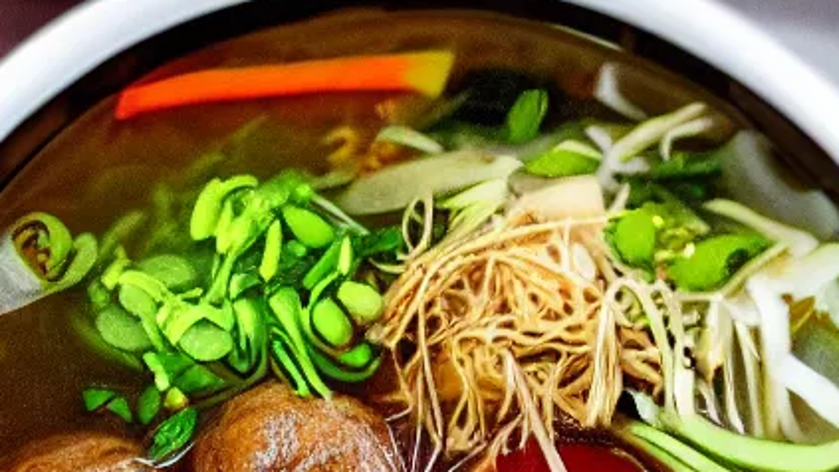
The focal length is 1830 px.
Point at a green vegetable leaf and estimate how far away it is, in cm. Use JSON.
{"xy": [715, 260], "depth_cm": 32.5}
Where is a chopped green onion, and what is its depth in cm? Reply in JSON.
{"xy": [294, 334], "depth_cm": 31.9}
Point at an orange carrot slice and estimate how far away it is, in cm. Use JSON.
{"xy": [290, 80], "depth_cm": 32.0}
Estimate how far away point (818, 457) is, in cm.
32.0
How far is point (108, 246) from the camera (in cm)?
32.0
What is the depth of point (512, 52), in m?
0.320
